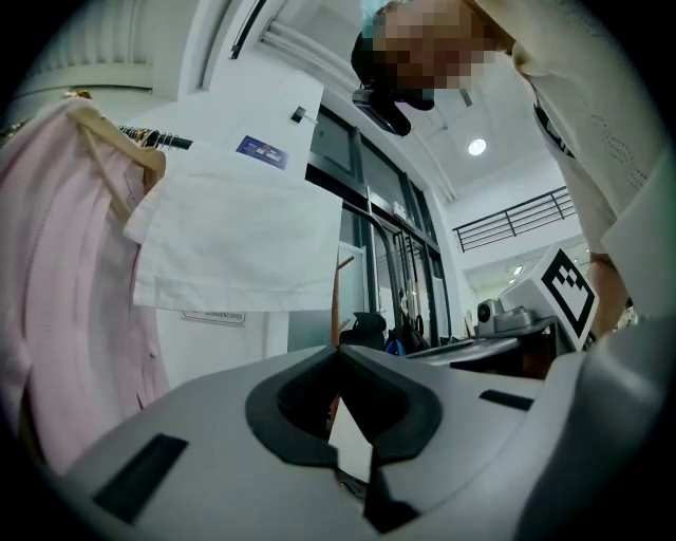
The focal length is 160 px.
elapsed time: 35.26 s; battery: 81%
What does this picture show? A fisheye view from a gripper in a bright, white-walled room, with clothes hanging on a rack to the left and a person in a light top leaning in on the right.
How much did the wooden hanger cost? Can't tell from the photo.
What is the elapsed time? 35.26 s
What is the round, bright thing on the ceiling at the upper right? A ceiling light.
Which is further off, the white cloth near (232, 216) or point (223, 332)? point (223, 332)
